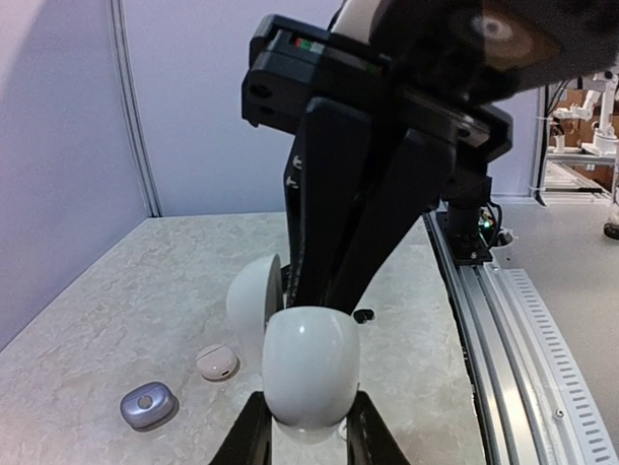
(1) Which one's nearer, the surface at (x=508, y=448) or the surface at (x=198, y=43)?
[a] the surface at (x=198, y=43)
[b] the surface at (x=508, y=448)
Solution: b
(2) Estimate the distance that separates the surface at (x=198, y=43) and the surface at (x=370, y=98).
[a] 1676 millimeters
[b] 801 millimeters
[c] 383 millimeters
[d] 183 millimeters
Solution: b
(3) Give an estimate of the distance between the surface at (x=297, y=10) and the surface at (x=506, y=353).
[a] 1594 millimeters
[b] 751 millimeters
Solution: b
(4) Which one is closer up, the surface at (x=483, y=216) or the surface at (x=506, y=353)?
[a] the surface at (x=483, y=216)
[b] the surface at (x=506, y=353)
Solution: b
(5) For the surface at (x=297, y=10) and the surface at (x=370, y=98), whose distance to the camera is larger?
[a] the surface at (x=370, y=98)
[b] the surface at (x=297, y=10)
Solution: b
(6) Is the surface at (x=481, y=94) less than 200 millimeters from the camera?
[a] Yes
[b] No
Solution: a
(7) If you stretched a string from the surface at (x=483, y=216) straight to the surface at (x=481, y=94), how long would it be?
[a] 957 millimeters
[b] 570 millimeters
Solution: b
